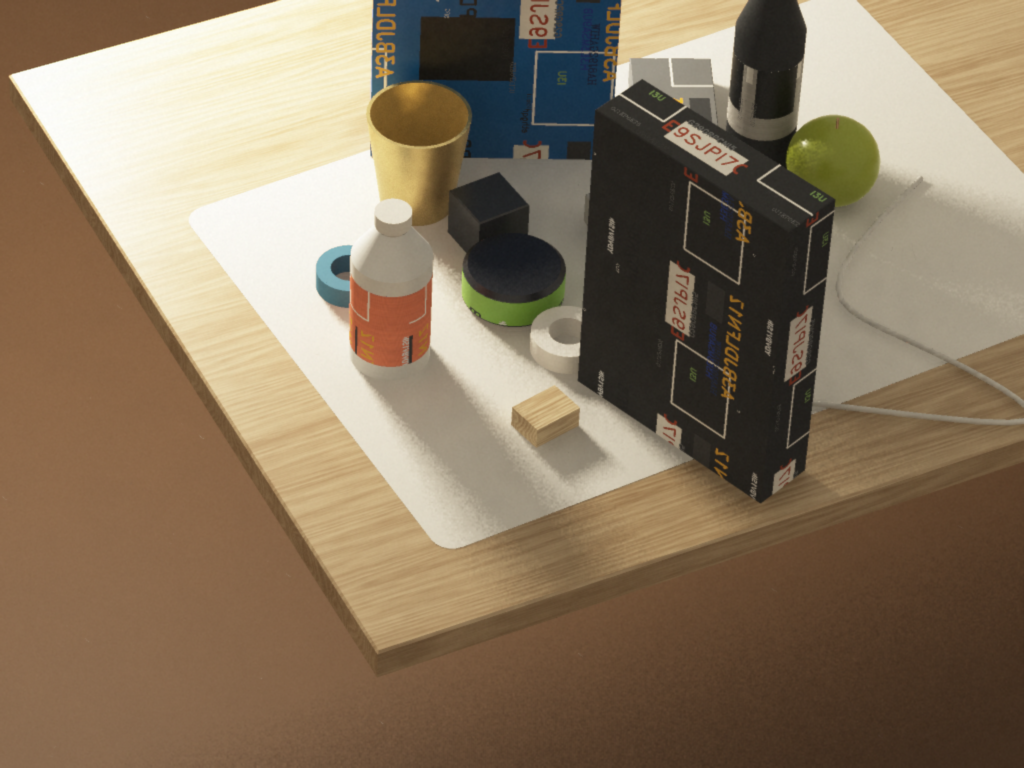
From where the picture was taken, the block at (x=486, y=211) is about 387 cm away.
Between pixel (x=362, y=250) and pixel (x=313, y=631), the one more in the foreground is pixel (x=362, y=250).
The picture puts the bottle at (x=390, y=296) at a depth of 372 cm.
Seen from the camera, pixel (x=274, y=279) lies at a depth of 387 cm.
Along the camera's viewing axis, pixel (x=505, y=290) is 382 cm out.
